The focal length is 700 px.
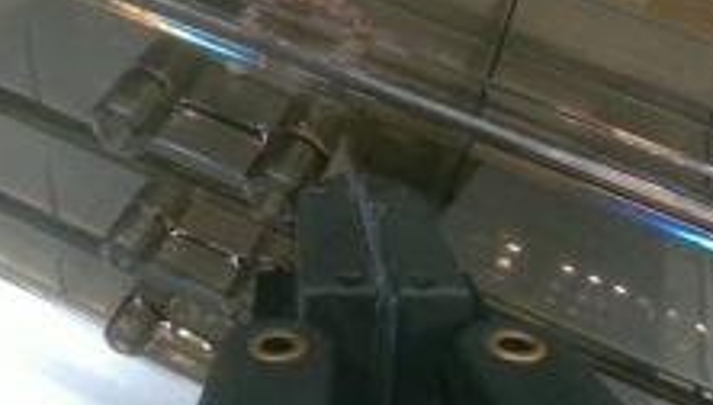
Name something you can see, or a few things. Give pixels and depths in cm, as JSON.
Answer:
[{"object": "top handle", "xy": [226, 126], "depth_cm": 10.9}]

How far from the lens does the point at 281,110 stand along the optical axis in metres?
0.10

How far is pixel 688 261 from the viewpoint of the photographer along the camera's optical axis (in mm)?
99

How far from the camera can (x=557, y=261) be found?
109mm

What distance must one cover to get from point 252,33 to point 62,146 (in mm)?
52

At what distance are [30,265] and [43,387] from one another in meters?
0.03

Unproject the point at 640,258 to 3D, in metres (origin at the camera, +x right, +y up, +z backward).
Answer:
(0.039, -0.008, -0.102)

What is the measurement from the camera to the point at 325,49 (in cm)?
9.8

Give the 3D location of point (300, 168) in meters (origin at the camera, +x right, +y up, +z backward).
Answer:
(-0.008, 0.004, -0.091)

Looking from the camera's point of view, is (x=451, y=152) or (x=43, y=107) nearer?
(x=451, y=152)

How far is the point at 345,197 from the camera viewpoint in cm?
9.2

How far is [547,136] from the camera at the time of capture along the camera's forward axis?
0.10m

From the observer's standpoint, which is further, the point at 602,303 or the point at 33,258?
the point at 33,258

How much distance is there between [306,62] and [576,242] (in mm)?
47

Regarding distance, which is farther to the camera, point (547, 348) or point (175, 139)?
point (175, 139)

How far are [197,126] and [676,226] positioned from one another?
2.77 inches

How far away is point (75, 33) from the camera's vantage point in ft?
0.35

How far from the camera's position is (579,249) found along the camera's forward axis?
4.13 inches
